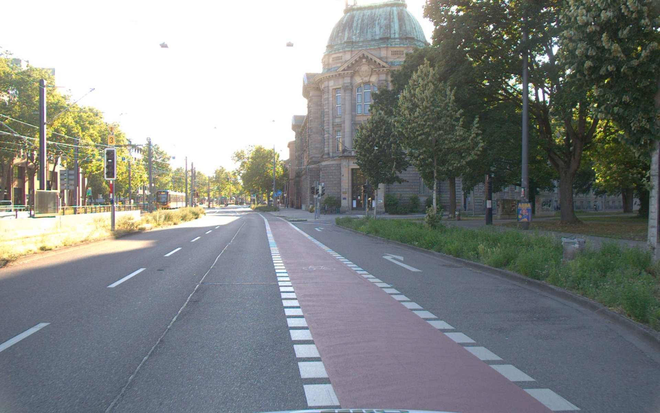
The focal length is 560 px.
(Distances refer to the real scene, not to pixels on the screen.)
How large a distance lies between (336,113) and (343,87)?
3.59 meters

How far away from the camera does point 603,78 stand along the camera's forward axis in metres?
10.9

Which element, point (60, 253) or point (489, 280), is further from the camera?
point (60, 253)

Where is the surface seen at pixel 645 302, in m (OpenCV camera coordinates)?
(3.99, 1.21, 7.14)

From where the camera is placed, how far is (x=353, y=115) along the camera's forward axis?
71173 millimetres

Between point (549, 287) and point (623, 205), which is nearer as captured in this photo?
point (549, 287)

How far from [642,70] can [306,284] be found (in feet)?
24.1

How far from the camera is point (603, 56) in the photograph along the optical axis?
427 inches

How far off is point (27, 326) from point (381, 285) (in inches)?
228

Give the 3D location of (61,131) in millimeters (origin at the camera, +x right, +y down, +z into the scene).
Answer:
(-37981, -9432, 76981)

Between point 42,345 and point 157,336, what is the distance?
3.78 ft

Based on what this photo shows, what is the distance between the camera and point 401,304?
8482 mm

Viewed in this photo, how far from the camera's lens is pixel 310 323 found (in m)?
7.01

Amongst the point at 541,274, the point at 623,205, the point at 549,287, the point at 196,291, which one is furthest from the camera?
the point at 623,205

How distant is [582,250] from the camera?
1358 centimetres

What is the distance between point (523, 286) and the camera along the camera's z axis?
10778 mm

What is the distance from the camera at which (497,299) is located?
917cm

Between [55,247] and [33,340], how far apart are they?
1106cm

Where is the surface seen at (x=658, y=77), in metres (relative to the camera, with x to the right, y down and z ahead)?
(5.92, -2.19, 10.18)

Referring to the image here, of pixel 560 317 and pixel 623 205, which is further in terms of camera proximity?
pixel 623 205

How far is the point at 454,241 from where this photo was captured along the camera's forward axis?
16504 millimetres

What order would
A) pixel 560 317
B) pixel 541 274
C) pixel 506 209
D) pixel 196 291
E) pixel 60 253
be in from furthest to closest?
1. pixel 506 209
2. pixel 60 253
3. pixel 541 274
4. pixel 196 291
5. pixel 560 317

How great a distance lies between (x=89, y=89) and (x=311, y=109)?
5293 centimetres
